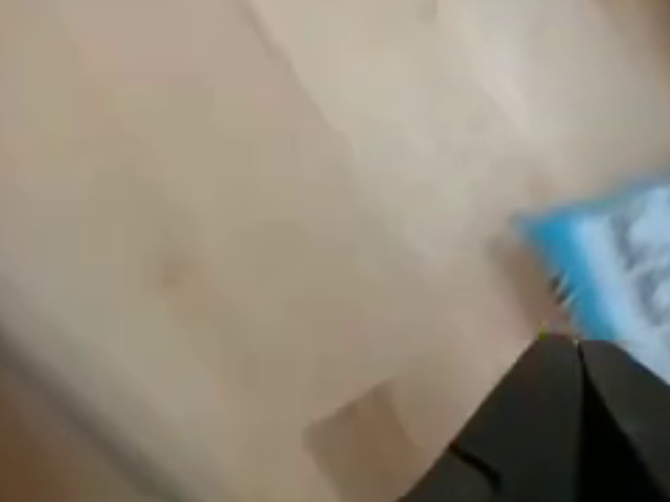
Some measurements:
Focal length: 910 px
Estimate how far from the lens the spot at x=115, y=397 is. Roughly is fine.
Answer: About 23 cm.
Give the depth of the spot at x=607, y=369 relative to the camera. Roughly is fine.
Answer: About 9 cm.
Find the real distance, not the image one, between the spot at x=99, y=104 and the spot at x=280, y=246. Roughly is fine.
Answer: About 6 cm.
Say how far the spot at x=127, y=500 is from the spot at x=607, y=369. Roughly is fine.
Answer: About 16 cm.
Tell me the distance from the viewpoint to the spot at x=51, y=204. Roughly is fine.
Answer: About 23 cm.
